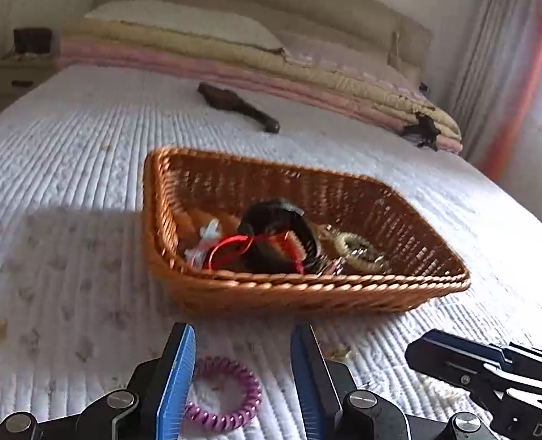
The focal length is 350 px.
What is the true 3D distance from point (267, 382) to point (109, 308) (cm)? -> Estimated: 12 centimeters.
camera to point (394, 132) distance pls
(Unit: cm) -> 138 centimeters.
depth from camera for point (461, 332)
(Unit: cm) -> Somewhere near 33 centimeters.
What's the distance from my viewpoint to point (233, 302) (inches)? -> The depth is 9 inches.
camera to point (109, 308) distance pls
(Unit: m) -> About 0.22 meters from the camera.
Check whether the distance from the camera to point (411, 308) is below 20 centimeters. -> No
